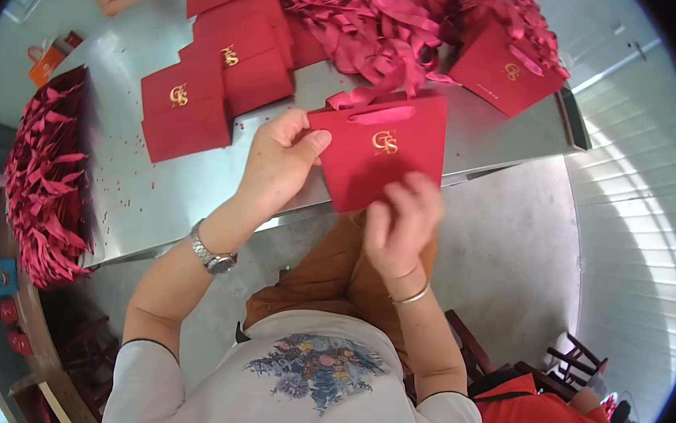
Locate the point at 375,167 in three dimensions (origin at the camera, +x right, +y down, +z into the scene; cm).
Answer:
(4.3, -5.0, 28.0)

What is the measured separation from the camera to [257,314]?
0.424 m

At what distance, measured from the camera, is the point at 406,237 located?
25.5 cm

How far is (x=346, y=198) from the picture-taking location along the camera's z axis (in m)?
0.305

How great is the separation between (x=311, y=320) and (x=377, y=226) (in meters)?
0.194

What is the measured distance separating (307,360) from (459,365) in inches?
8.64

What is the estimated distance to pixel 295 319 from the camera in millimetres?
360

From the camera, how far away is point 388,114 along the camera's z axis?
22.5 centimetres

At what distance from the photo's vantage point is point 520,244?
3.956 feet

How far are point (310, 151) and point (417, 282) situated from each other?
21.0 centimetres

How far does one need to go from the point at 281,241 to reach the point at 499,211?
112.0cm

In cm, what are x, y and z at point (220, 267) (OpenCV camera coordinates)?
(-11.9, 5.6, 23.1)

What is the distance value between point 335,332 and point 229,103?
13.91 inches

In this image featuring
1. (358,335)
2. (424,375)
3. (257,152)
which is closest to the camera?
(257,152)

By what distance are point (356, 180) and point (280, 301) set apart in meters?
0.263

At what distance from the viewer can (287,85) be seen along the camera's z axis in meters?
0.298

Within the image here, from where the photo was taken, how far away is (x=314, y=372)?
0.252 m

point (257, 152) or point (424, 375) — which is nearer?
point (257, 152)

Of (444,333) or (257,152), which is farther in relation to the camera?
(444,333)

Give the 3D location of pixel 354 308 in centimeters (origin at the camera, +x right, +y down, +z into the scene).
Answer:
(3.0, 17.1, 42.3)

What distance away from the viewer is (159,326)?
0.202m

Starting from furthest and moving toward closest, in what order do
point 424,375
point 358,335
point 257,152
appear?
1. point 358,335
2. point 424,375
3. point 257,152
